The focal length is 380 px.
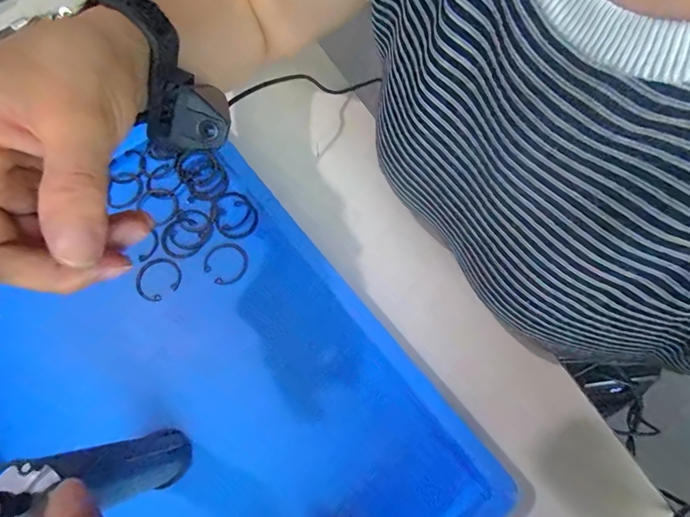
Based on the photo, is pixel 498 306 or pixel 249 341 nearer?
pixel 498 306

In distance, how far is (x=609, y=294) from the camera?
0.609 feet

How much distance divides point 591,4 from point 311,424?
291mm

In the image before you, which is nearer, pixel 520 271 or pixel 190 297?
pixel 520 271

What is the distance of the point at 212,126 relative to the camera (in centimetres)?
20.9

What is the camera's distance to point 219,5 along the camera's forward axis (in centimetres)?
30.5

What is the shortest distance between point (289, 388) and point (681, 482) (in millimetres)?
366

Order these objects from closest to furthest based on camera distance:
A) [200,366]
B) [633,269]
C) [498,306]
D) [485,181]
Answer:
1. [633,269]
2. [485,181]
3. [498,306]
4. [200,366]

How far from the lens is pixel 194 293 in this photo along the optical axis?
1.030 feet

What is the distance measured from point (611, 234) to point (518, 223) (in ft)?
0.141

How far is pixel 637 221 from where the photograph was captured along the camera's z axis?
162mm

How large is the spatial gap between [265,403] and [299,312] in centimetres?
7.6

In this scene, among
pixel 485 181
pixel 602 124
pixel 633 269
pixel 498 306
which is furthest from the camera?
pixel 498 306

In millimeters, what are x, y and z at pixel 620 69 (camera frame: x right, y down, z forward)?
(99, -68, 138)

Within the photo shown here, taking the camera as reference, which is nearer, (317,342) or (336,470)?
(336,470)

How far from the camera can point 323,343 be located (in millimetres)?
312

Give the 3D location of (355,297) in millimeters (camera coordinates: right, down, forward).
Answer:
(9, 33, 318)

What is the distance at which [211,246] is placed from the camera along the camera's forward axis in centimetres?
32.7

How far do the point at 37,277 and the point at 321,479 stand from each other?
22.0cm

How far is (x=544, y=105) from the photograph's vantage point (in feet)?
0.542

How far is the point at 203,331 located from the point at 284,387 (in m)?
0.080

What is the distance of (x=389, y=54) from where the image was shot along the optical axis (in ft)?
0.849

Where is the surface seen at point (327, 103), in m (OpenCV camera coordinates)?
(-0.018, -0.154, 0.381)
